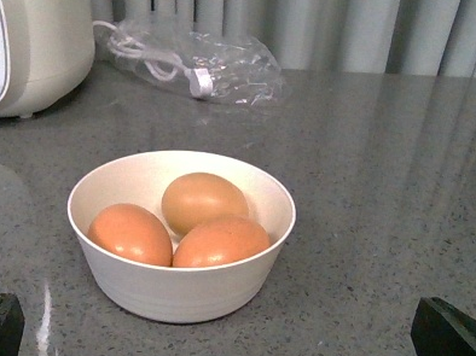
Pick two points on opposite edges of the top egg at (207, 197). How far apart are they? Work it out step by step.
Actual span ≈ 4.6 cm
Edge pixels: (162, 211), (238, 189)
Apparent span = √((238 − 162)² + (211 − 189)²) = 79 px
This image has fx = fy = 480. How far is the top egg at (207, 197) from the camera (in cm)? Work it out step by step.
Distance = focal length × actual span ÷ apparent span = 480 × 4.6 ÷ 79 = 27.9 cm
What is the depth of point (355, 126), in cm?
48.1
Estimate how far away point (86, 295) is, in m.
0.258
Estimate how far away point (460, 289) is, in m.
0.268
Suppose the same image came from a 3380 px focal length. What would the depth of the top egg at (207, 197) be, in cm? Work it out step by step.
Distance = focal length × actual span ÷ apparent span = 3380 × 4.6 ÷ 79 = 196.8 cm
